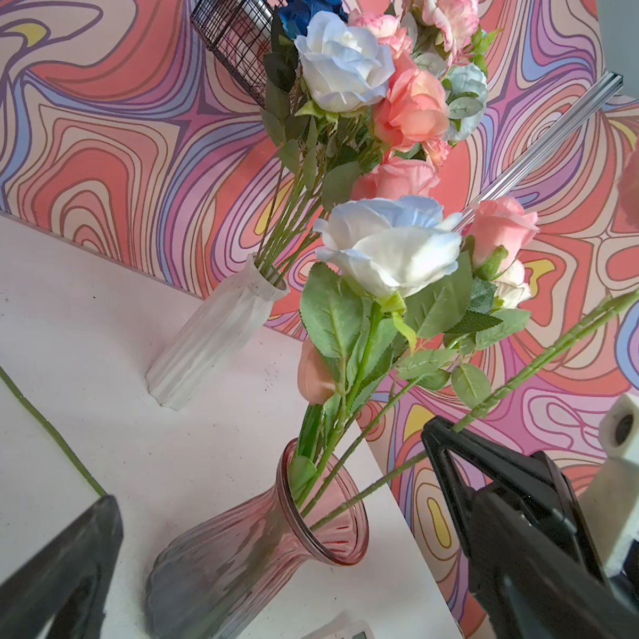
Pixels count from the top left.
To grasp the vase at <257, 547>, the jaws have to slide left.
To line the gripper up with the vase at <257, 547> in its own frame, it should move 1.2 inches left and 8.3 inches down.
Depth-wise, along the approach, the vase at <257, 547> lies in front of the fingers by 4.9 inches.
